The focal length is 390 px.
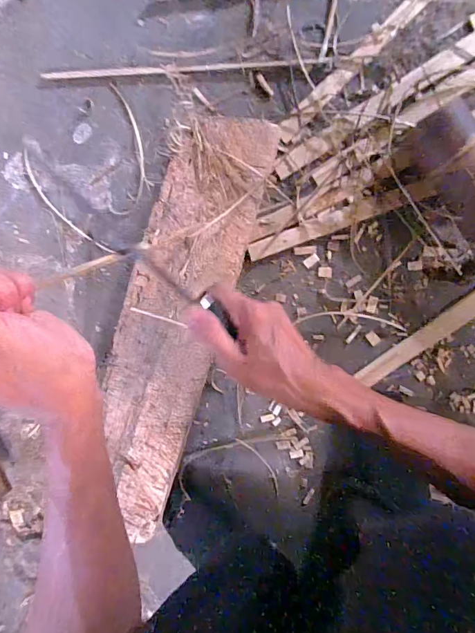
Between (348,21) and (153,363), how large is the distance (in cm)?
48.3

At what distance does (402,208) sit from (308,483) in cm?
36.8

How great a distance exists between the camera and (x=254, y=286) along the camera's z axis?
1.664 ft

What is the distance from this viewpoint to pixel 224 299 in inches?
13.67

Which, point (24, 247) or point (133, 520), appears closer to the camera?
point (133, 520)

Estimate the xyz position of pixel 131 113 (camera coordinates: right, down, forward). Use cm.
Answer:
(-13.6, -26.1, 50.3)

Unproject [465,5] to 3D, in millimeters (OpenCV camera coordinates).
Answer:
(280, -381, 472)

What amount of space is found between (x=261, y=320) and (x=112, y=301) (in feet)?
0.901

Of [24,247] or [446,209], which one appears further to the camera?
[24,247]

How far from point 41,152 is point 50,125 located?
37 millimetres

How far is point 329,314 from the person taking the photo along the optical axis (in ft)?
1.644

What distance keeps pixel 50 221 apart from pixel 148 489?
369 millimetres

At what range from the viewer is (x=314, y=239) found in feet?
1.623

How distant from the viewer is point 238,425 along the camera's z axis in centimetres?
52.5

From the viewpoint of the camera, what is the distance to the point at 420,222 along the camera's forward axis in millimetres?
477

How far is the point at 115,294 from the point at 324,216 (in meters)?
0.292

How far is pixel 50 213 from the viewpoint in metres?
0.528

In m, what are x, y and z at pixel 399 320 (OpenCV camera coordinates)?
(0.204, 0.005, 0.491)

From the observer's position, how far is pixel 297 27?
477 mm

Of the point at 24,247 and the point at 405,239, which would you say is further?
the point at 24,247

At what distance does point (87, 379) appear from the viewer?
0.264 m
